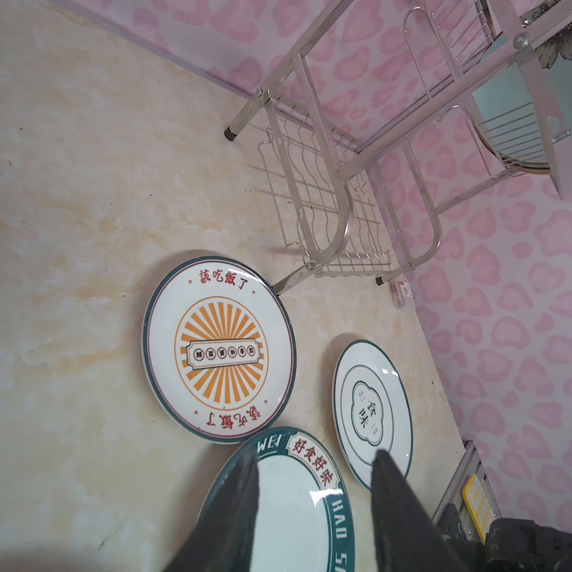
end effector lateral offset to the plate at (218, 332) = 3.8 inches left
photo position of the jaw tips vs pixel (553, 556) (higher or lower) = higher
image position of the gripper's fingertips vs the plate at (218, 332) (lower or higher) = lower
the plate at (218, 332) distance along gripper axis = 8.7 inches
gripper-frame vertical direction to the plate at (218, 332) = down
